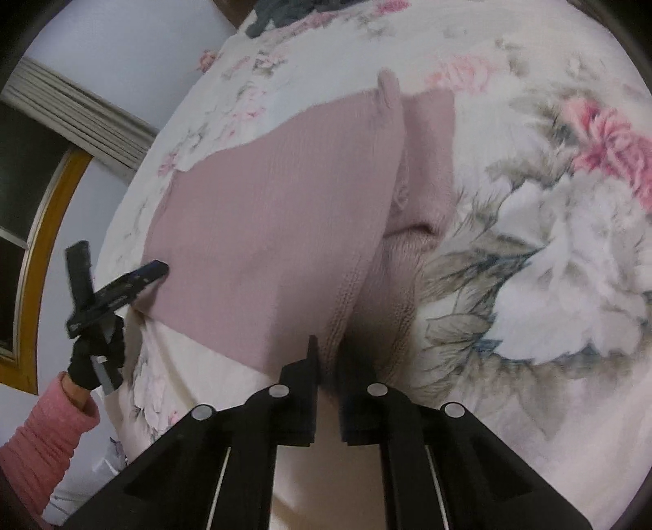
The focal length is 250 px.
Q1. Checking: how far is the sweater at (265, 228) from my camera right now? Reply in plain English.
A1. Its depth is about 21.2 cm.

Q2. Please estimate how far the surface at (304, 417) lies from the sweater at (265, 228). Reply in plain English.
A2. Straight line: 17.1 cm.

Q3. Kindly provide the distance between the surface at (427, 256) and the surface at (438, 146). Reply in plain English.
A3. Around 8.4 cm, point to point.

